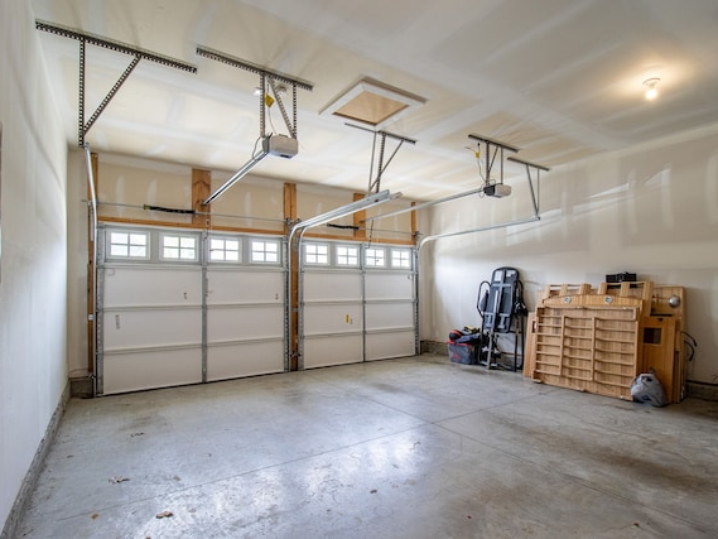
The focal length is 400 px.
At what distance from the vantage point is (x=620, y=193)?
562 cm

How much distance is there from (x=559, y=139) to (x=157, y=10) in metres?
4.58

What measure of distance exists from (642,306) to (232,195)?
6030 mm

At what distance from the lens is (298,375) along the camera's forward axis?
6.53m

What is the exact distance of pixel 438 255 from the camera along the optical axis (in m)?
8.54

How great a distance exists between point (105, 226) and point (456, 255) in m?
6.05

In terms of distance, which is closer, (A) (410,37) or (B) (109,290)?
(A) (410,37)

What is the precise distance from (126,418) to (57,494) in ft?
5.56

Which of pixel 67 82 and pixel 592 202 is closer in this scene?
pixel 67 82

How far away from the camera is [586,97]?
3.97 metres

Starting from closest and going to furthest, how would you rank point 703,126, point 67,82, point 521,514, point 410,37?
point 521,514
point 410,37
point 67,82
point 703,126

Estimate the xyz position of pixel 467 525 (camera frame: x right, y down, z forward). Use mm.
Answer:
(626, 1478, 2320)

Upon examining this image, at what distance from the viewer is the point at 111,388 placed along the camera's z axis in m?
5.38

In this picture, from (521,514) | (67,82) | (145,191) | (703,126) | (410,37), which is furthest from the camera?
(145,191)

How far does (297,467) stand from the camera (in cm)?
311

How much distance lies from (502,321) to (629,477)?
13.6 feet

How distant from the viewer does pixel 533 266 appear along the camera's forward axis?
22.0 ft

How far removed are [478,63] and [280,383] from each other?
15.8ft

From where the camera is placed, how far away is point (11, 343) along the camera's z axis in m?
2.24

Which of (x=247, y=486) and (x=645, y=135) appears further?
(x=645, y=135)

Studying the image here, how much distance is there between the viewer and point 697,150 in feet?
16.2

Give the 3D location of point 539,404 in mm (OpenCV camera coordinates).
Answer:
(2125, 1590, 4734)

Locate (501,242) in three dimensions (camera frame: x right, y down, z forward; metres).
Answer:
(2.56, -0.48, 7.21)
